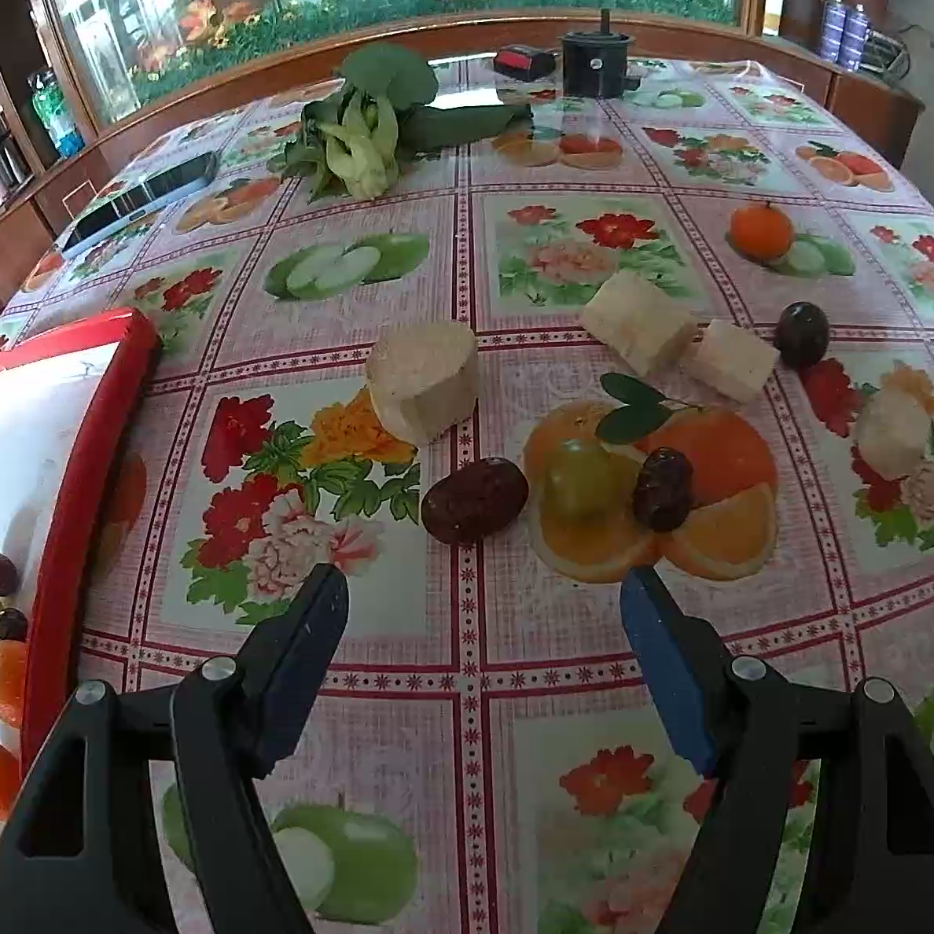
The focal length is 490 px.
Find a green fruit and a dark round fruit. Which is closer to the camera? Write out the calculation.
Green fruit: pixel (583, 484), depth ≈ 13.3 cm
Dark round fruit: pixel (802, 336), depth ≈ 15.6 cm
Depths: 13.3 < 15.6
Answer: green fruit
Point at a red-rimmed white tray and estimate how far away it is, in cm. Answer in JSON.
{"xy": [90, 364], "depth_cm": 20.5}
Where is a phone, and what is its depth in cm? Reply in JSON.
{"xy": [182, 179], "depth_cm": 31.8}
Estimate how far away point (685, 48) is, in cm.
82.8
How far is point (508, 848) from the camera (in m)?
0.10
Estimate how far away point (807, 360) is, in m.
0.16
